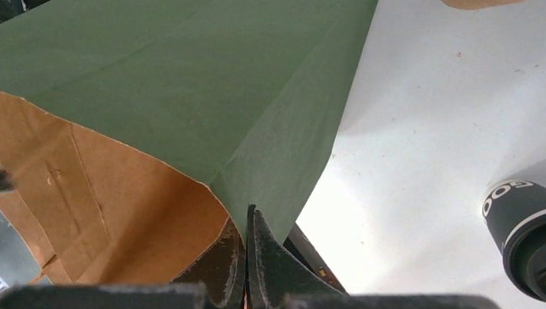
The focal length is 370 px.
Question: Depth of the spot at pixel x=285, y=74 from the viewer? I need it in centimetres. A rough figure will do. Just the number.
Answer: 12

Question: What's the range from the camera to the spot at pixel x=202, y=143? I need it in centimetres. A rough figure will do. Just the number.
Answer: 9

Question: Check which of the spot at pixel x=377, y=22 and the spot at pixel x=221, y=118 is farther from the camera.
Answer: spot at pixel x=377, y=22

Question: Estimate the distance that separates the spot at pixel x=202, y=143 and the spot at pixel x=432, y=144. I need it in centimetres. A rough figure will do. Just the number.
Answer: 37

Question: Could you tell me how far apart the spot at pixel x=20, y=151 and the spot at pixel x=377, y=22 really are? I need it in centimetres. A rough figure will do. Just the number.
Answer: 34

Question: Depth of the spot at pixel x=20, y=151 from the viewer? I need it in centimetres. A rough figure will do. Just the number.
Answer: 15

